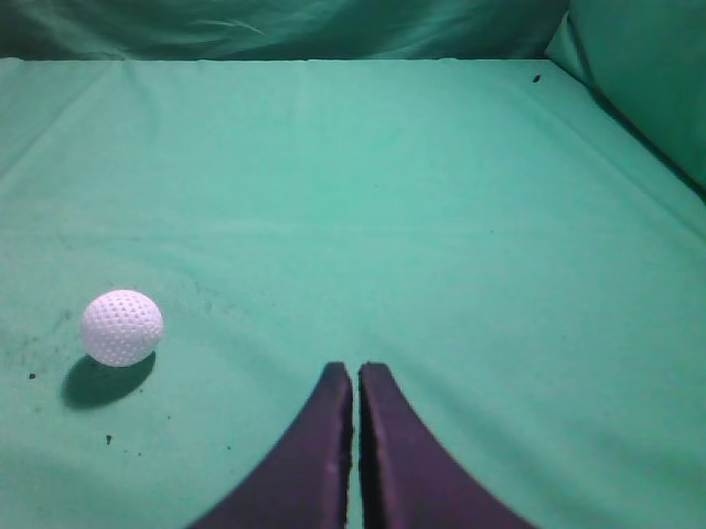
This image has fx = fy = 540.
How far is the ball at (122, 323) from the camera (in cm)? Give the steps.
Physical span ~ 3.8 cm
Endpoints: (122, 290), (122, 366)
Span in pixels = 366 - 290 = 76 px
Distance = focal length * physical span / span in pixels = 540 * 3.8 / 76 = 27.0 cm
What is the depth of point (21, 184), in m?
0.413
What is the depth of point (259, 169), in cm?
45.7
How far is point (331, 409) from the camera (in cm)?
9.2
